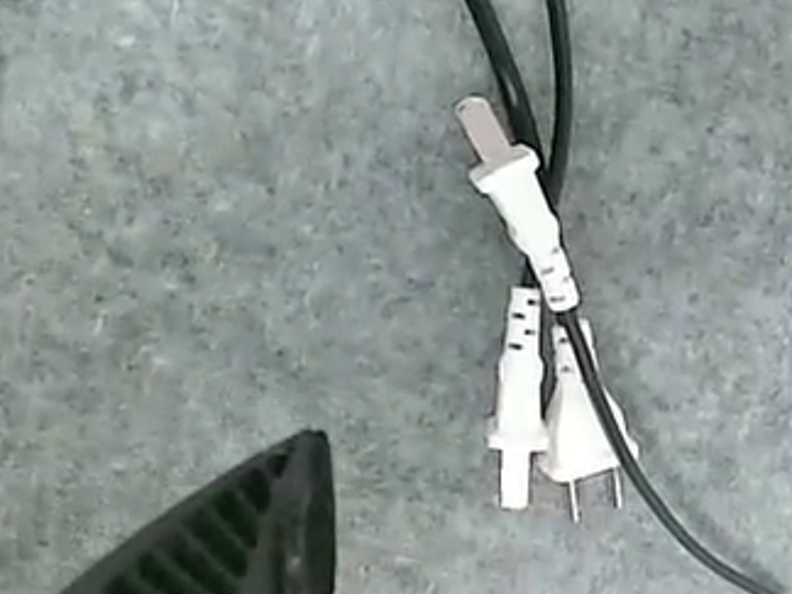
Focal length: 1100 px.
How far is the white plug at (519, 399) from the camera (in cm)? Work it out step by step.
Physical size ≈ 5.4 cm
Edge pixels: (519, 287), (519, 509)
Size in pixels = 509 - 287 = 222 px
Depth = focal length × physical size / size in pixels = 1100 × 5.4 / 222 = 26.8 cm
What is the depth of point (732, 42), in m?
0.280
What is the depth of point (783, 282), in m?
0.298
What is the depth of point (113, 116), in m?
0.239
